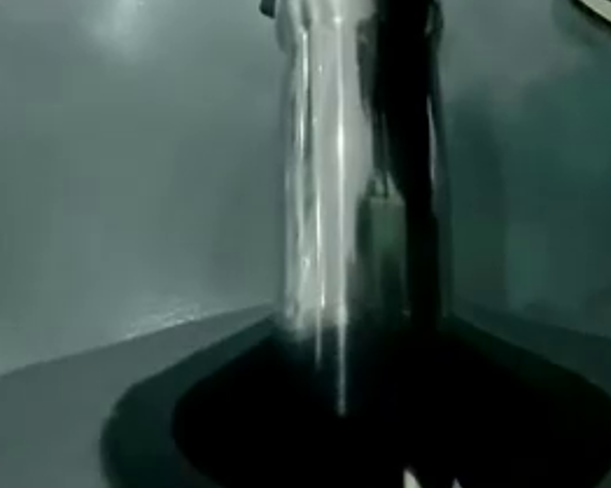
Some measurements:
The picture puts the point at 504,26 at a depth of 0.28 metres.
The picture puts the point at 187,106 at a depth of 0.28 metres.
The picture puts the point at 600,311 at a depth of 0.20 metres.
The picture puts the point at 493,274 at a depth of 0.22 metres.
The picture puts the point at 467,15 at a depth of 0.29 metres.
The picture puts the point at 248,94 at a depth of 0.28 metres.
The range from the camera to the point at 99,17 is 0.34 metres.
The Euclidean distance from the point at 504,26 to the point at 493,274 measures 0.27 metres.
